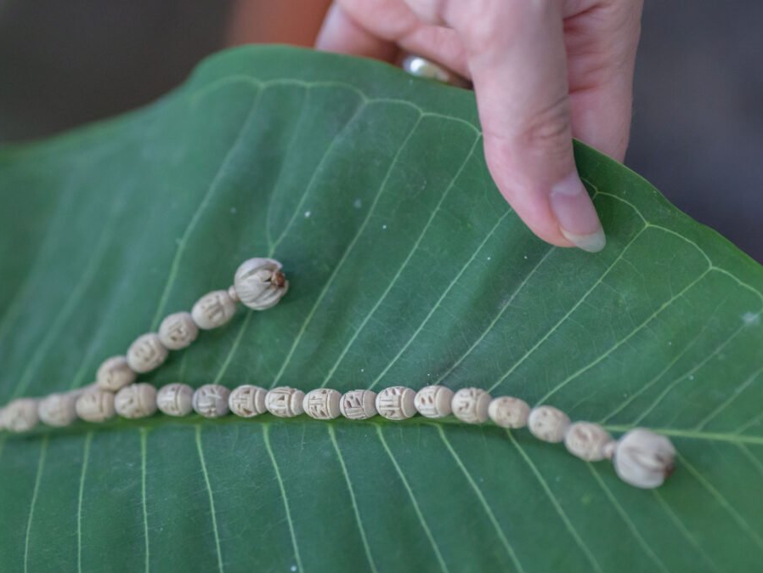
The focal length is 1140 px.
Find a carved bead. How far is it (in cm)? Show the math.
Pixel: (644, 458)
Edges: (614, 451), (674, 464)
Size in the image = √((674 - 614)² + (464 - 451)²) = 61 px
Real size ≈ 1.1 cm
Distance = focal length × real size / size in the image = 1140 × 1.1 / 61 = 20.6 cm
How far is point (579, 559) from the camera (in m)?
0.222
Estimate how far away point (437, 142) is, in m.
0.255
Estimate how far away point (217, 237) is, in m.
0.284
